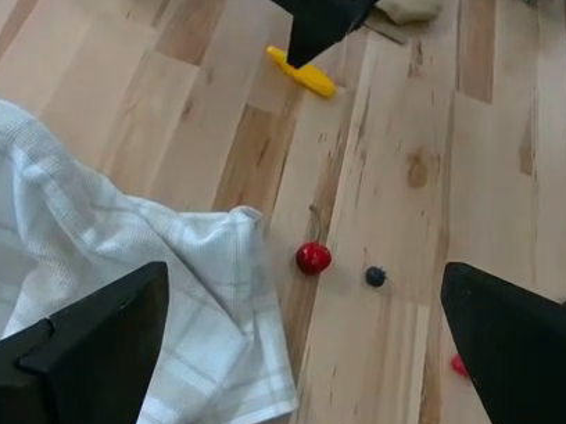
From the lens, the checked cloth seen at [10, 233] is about 24.1 centimeters away.
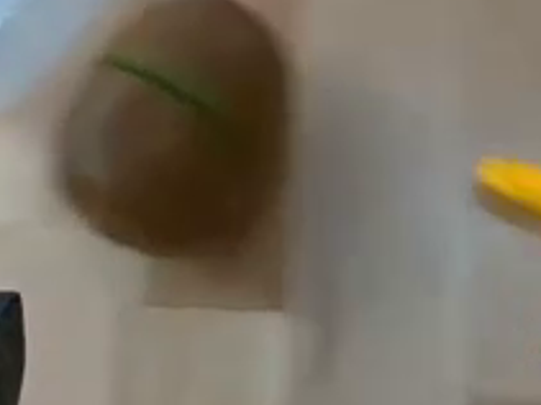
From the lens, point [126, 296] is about 22.1 centimeters away.
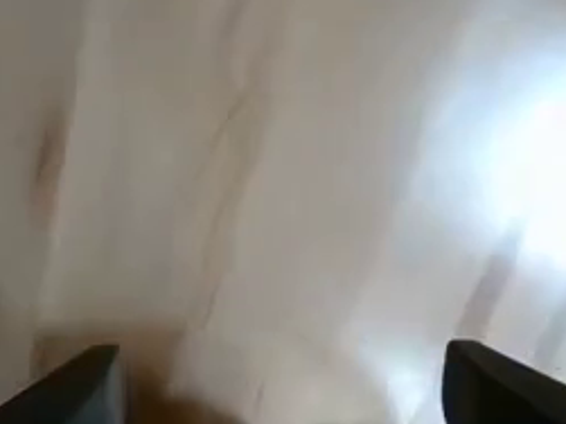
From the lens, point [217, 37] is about 15.1 centimeters away.
